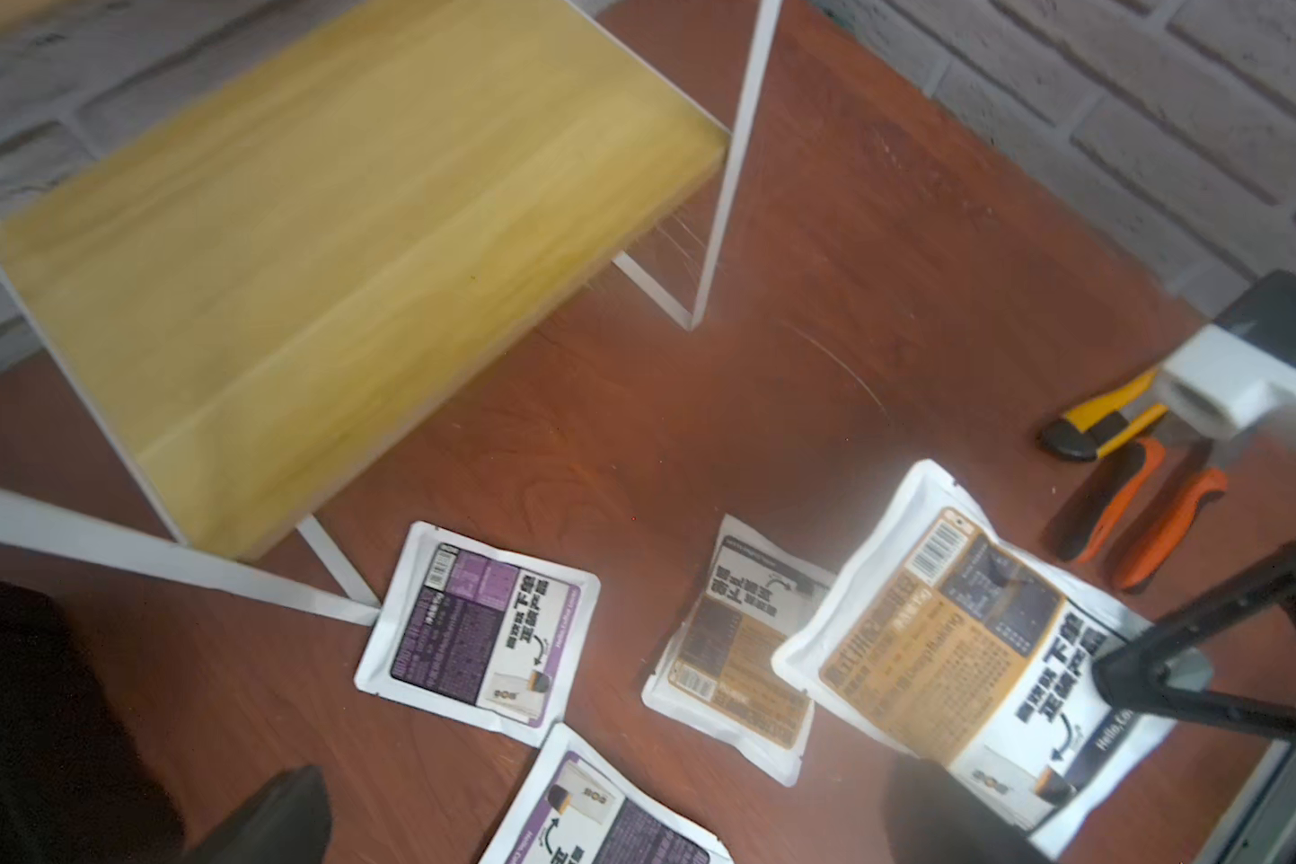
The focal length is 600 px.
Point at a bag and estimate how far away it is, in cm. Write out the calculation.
Pixel: (472, 653)
Endpoints: (384, 601), (577, 664)
Size in pixels = sqrt((577 - 384)^2 + (664 - 601)^2) = 203 px
Physical size: about 12.2 cm
Depth = focal length * physical size / size in pixels = 600 * 12.2 / 203 = 36.1 cm
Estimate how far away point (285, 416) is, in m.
0.242
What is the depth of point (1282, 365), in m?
0.210
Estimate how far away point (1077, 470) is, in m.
0.419
